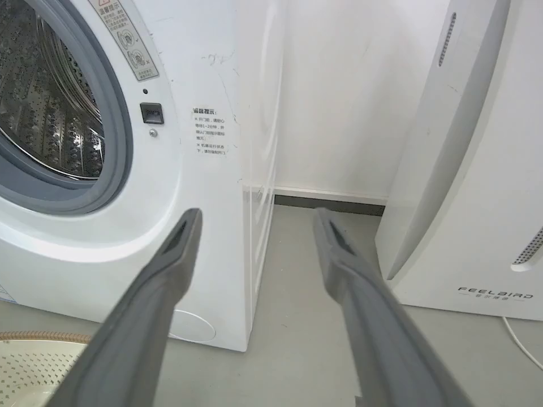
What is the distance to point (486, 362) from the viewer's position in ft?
1.882

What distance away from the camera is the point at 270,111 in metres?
0.498

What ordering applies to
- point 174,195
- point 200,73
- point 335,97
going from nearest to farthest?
1. point 200,73
2. point 174,195
3. point 335,97

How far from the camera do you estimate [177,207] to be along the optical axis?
331mm

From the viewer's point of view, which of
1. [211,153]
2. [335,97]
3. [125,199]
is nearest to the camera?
[211,153]

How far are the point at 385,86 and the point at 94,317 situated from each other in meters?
0.858

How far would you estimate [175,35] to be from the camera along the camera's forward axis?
22.1cm

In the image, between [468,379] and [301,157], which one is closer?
[468,379]

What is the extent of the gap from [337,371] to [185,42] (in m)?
0.600

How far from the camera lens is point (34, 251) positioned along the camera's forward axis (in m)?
0.435

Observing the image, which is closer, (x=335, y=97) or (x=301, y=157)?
(x=335, y=97)

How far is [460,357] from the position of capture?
1.900 ft

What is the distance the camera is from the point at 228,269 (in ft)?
1.277

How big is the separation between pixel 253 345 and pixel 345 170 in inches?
21.73

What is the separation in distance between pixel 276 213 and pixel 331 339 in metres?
0.437

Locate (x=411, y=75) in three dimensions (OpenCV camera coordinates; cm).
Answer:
(33.7, -30.9, 68.4)

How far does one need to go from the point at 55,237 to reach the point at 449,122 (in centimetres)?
65.9

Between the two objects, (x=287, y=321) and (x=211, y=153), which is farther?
(x=287, y=321)

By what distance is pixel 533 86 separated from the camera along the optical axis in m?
0.348

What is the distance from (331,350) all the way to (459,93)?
51.5 centimetres

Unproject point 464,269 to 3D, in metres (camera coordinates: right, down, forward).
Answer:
(0.370, 0.128, 0.550)

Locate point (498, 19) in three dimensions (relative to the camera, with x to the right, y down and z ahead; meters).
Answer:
(0.279, -0.226, 0.342)

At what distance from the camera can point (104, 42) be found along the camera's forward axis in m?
0.249
